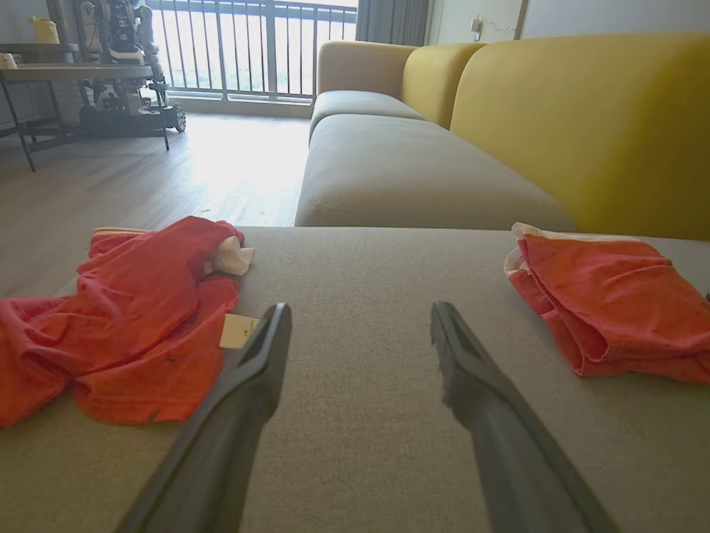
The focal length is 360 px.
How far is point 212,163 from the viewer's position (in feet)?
7.009

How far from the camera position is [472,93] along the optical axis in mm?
1431

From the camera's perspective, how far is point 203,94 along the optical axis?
3.716 metres

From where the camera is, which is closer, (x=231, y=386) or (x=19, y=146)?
(x=231, y=386)

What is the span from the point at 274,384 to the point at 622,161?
844 mm

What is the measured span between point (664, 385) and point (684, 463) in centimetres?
6.6

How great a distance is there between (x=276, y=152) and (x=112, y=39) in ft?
4.217

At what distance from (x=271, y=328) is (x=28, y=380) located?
8.98 inches

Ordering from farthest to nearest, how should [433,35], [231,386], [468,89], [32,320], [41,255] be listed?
1. [433,35]
2. [468,89]
3. [41,255]
4. [32,320]
5. [231,386]

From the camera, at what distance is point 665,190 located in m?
0.671

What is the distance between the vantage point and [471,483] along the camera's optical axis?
0.662ft

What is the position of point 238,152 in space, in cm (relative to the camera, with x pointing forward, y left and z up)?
(239.2, 75.8, 74.5)

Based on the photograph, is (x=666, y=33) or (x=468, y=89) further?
(x=468, y=89)

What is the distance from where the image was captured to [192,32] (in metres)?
3.511

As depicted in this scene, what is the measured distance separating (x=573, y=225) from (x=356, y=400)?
0.731m

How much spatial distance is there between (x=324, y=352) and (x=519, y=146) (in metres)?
1.012

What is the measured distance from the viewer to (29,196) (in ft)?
5.056

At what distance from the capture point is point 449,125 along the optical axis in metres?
1.766

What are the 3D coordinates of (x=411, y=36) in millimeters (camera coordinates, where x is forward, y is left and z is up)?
(3460, -536, 2171)

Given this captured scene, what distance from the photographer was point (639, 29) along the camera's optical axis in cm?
103.0

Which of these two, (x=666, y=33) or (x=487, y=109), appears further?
(x=487, y=109)

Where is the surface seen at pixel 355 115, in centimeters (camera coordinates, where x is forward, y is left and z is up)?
(160.1, -0.3, 65.9)

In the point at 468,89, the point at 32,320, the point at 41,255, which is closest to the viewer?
the point at 32,320
